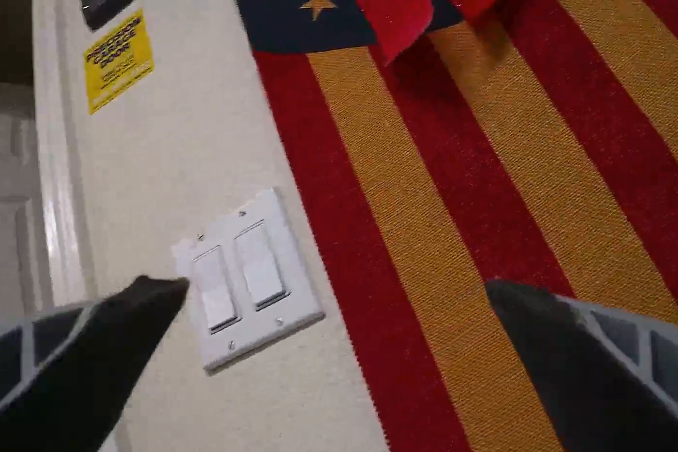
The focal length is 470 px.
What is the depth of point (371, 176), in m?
0.36
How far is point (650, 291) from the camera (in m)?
0.27
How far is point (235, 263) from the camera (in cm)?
38.4
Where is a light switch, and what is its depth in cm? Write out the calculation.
Position in the image: (257, 259)
Edges: (247, 229), (270, 303)
Apparent size = sqrt((270 - 247)**2 + (303 - 229)**2) = 77 px
Real size ~ 6.3 cm
Depth = focal length * real size / apparent size = 470 * 6.3 / 77 = 38.5 cm
